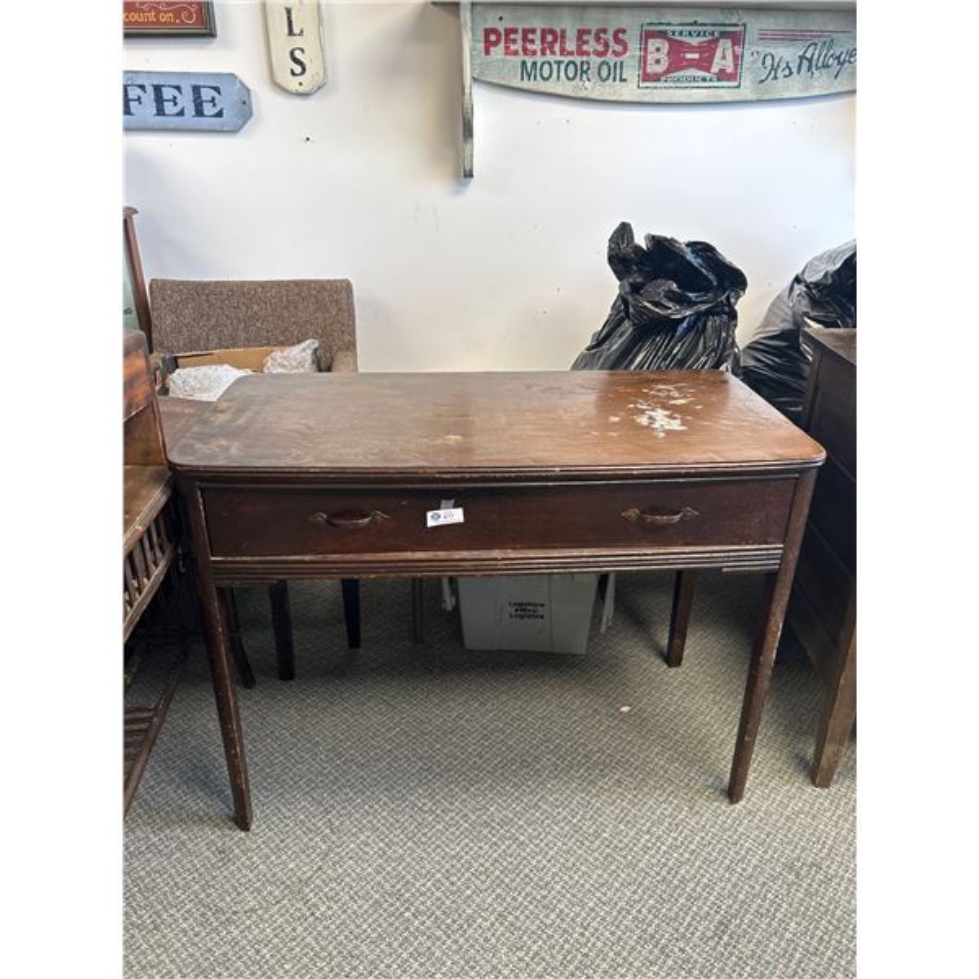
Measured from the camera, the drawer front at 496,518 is 1.525 m away.
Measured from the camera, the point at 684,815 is 1.823 m away.
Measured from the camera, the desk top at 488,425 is 1.633 m away.
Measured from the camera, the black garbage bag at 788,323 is 2.421 m away.
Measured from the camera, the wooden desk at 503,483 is 1.496 m away.
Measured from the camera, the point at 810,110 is 2.518 m away.
